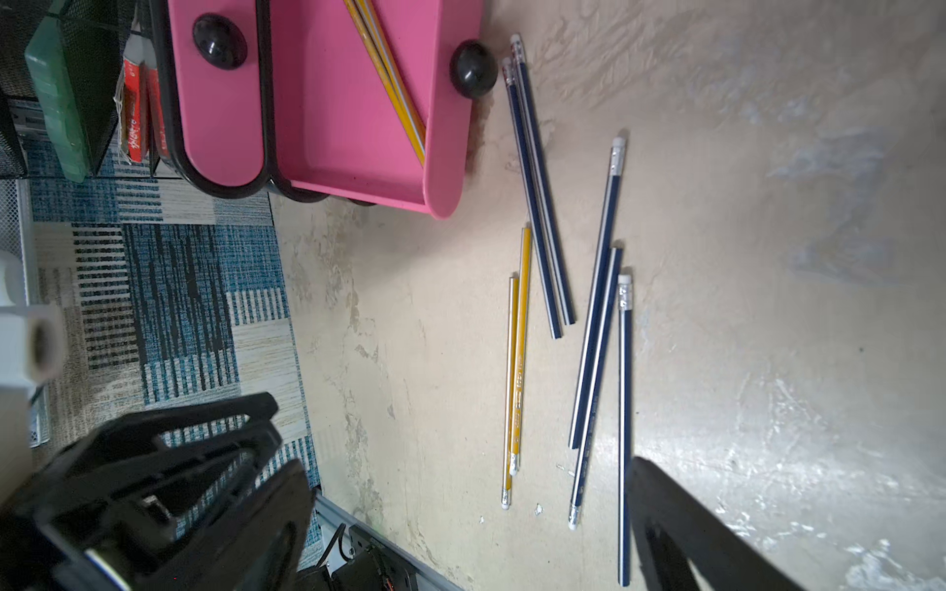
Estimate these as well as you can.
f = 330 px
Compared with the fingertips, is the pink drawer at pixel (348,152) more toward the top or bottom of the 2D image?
The pink drawer at pixel (348,152) is closer to the top edge than the fingertips.
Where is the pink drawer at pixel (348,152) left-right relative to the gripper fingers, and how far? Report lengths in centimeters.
Roughly 11.1 cm to the left for the pink drawer at pixel (348,152).
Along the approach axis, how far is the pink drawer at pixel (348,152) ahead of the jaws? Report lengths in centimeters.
25.9 cm ahead.
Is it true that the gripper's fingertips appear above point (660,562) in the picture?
Yes.
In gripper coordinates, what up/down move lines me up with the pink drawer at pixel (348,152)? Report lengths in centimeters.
In gripper coordinates, the vertical correction needed to align with the pink drawer at pixel (348,152) is 5.9 cm up.
